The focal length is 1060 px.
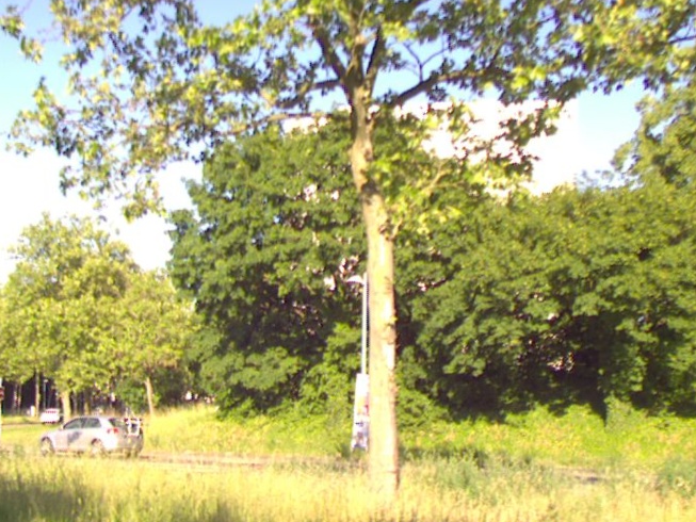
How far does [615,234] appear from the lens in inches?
1229

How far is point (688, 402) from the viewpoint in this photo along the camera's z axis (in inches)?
1414

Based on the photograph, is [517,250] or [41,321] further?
[41,321]

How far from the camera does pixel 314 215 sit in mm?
37975

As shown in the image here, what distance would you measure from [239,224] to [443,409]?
1144cm

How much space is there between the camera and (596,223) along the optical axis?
33.1 metres

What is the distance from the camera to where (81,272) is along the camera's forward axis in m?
78.2

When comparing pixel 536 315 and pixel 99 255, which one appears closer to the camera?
pixel 536 315

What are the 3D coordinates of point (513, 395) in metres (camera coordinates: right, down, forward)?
(5.90, 4.80, 39.49)

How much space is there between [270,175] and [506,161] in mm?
26172

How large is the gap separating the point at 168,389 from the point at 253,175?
28954 mm

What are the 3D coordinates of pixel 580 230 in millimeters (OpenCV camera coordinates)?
(6696, -793, 32763)

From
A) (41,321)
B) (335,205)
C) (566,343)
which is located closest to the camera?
(335,205)

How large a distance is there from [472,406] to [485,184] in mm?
28175

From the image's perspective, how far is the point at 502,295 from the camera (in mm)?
32691

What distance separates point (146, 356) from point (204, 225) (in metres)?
18.9

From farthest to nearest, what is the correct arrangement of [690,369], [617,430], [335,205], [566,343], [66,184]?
1. [566,343]
2. [335,205]
3. [617,430]
4. [690,369]
5. [66,184]

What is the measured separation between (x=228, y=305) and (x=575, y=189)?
1354cm

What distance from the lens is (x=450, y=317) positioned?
34.8 meters

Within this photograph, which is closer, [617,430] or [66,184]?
[66,184]

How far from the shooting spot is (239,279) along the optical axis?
39.3 metres

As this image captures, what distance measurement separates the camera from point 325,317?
137ft

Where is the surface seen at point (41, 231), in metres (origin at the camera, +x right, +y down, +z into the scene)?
(-22.55, -2.19, 76.80)
